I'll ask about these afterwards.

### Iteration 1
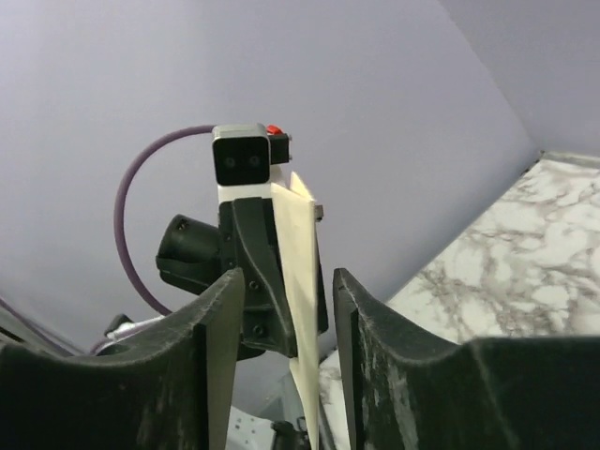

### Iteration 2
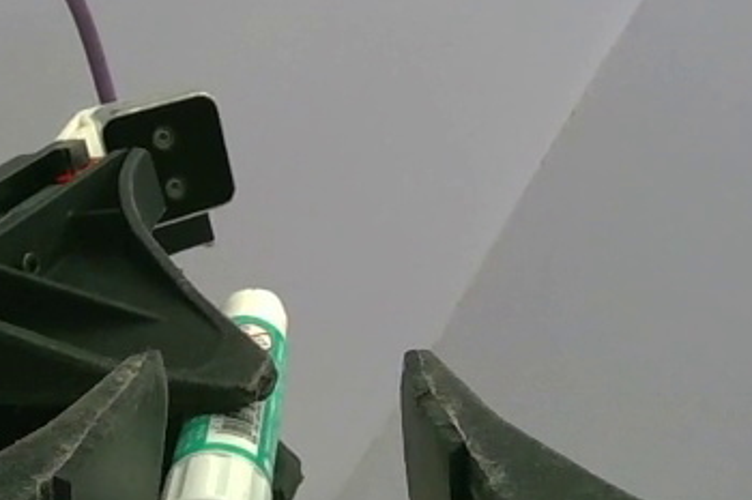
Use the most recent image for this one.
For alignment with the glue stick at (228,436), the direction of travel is left.
